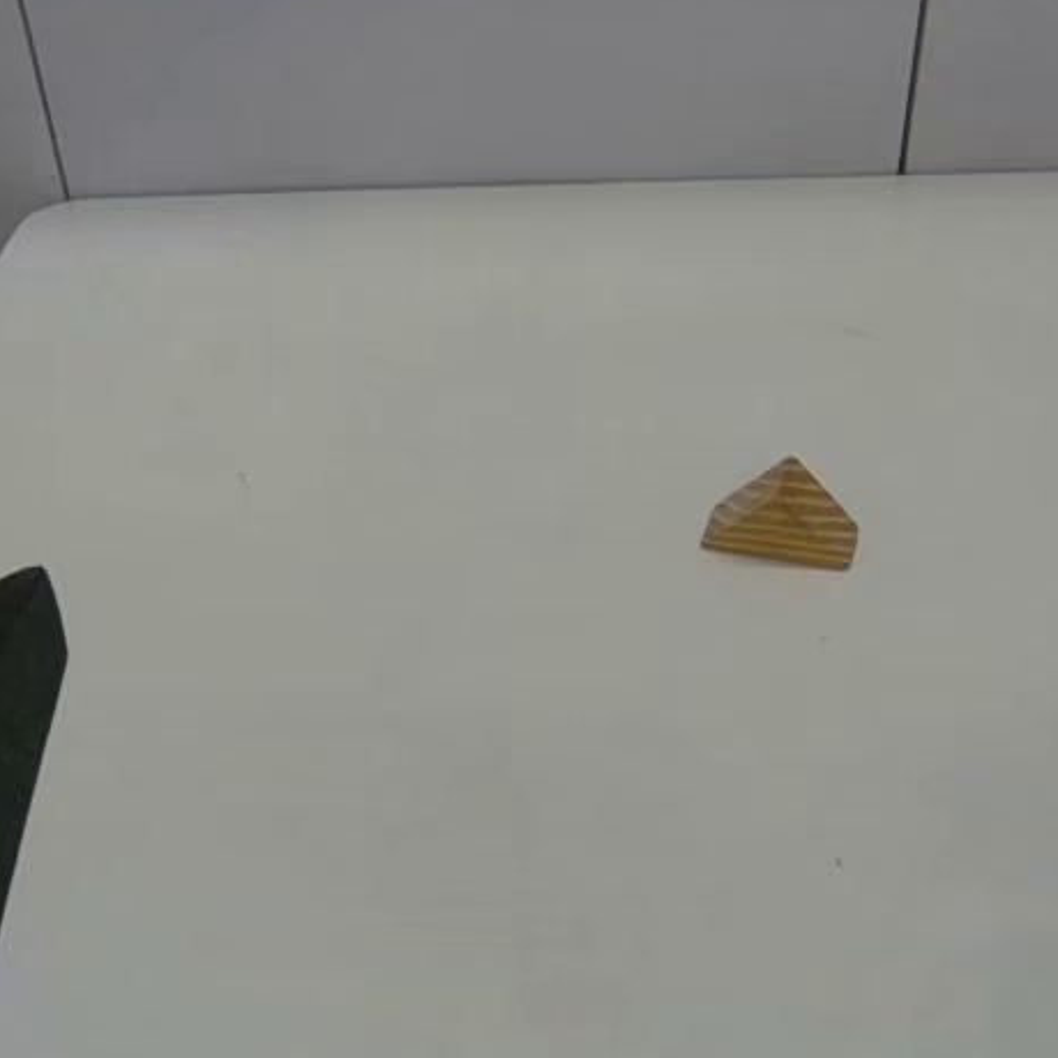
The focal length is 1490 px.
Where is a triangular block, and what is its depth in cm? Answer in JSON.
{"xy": [782, 524], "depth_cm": 47.9}
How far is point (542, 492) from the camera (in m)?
0.511
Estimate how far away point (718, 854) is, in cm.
38.4
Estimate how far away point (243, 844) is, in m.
0.392
